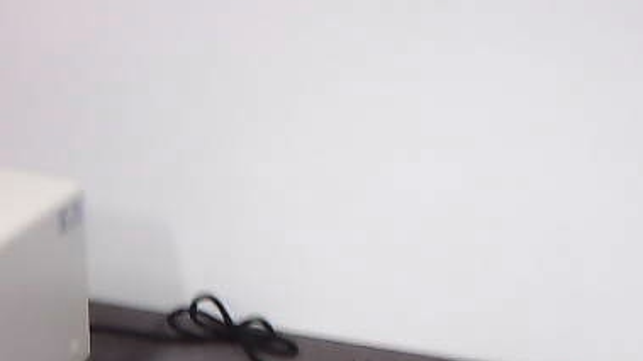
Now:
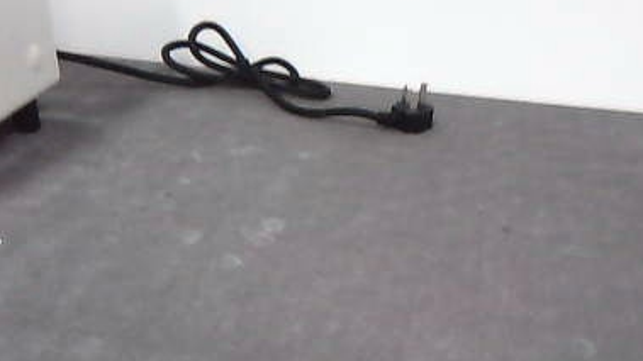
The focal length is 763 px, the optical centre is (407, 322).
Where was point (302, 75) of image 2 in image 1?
[276, 330]
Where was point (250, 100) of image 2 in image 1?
[234, 358]
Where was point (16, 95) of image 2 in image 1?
out of view
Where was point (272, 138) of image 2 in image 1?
out of view
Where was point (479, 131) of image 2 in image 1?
out of view
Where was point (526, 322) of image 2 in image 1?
out of view
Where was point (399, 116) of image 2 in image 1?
out of view
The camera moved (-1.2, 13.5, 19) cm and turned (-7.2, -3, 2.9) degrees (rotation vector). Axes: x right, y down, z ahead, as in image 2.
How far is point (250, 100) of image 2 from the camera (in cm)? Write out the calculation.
Same point in image 1: (234, 358)
Lens distortion: small
Corrected for the turn = (234, 358) rotated by (7.2, 3, -2.9) degrees = (275, 270)
Disparity in y = 270 − 100 = 170 px
Pixels from centre = 270 − 322 = -52 px
Depth = (focal length × move down − pixels from centre × move ahead) / disparity = (763 × 13.5 − (-52) × 19) / 170 = (10300.5 − (-988)) / 170 = 11288.5 / 170 = 66.4 cm
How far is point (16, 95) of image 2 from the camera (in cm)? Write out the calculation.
Same point in image 1: out of view, so can't triangulate
Depth ≈ 52.3 cm
